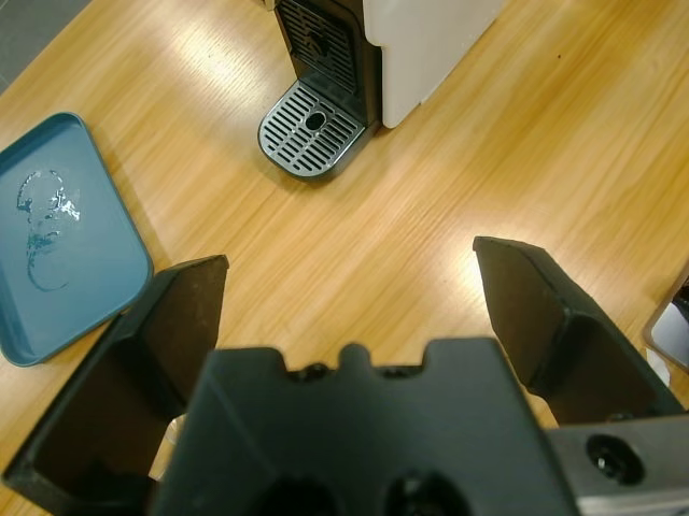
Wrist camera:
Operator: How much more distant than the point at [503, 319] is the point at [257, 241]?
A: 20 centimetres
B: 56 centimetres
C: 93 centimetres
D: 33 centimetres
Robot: A: 20 centimetres
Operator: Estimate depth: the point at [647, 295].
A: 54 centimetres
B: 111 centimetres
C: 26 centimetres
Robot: C: 26 centimetres
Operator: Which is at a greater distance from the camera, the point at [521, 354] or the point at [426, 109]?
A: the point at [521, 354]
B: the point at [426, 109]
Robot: B: the point at [426, 109]
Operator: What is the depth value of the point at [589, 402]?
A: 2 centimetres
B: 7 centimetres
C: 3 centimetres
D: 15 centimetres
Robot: B: 7 centimetres
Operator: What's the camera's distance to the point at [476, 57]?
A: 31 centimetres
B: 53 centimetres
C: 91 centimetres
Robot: A: 31 centimetres
